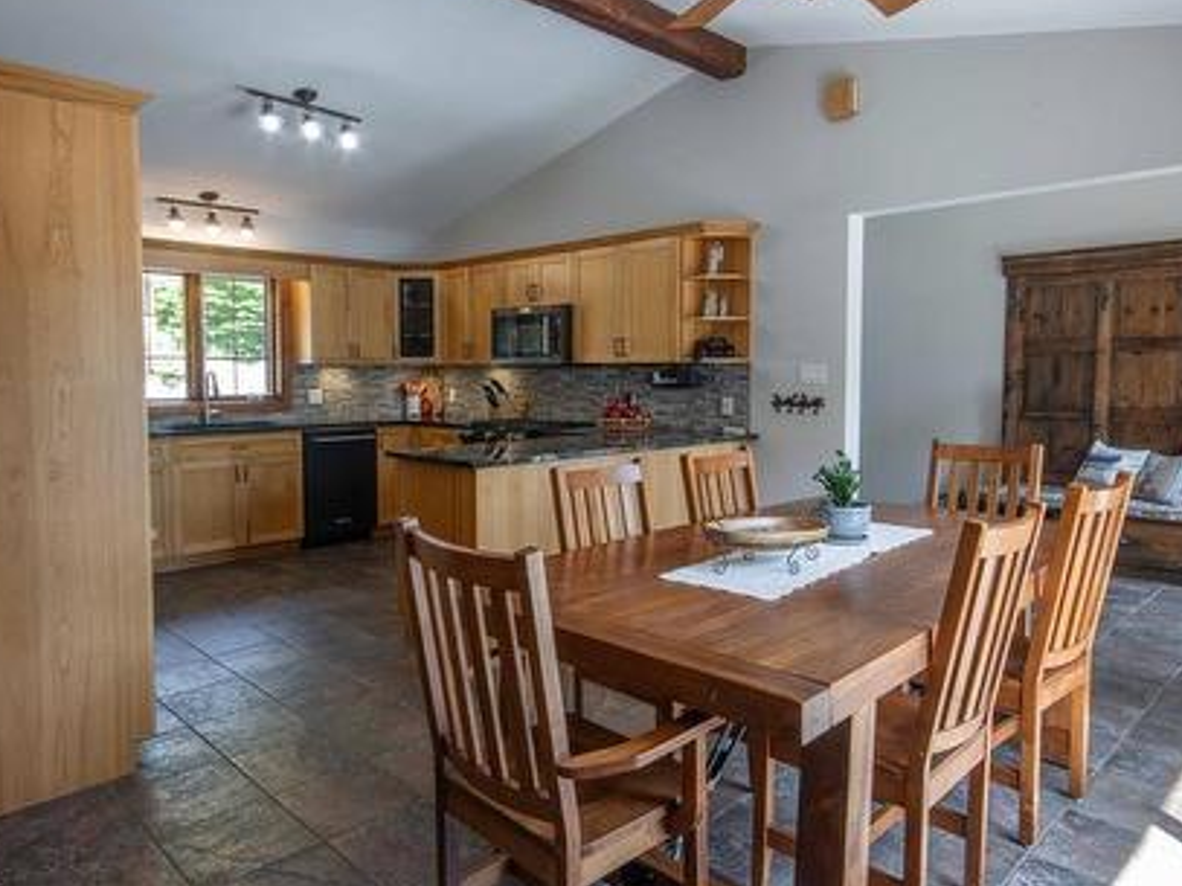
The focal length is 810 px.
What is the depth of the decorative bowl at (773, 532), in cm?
216.4
